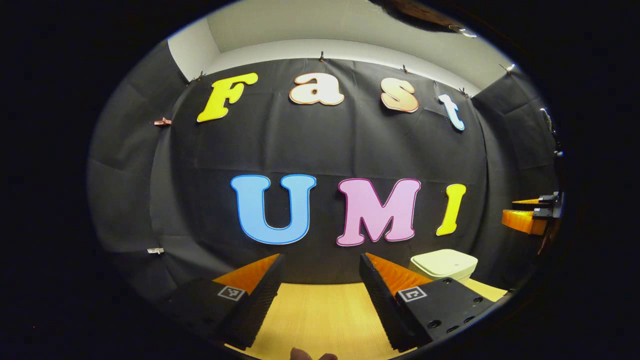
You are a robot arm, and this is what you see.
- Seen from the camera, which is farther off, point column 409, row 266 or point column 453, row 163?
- Point column 453, row 163.
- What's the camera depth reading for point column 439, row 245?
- 0.593m.
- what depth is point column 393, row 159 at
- 0.577m.
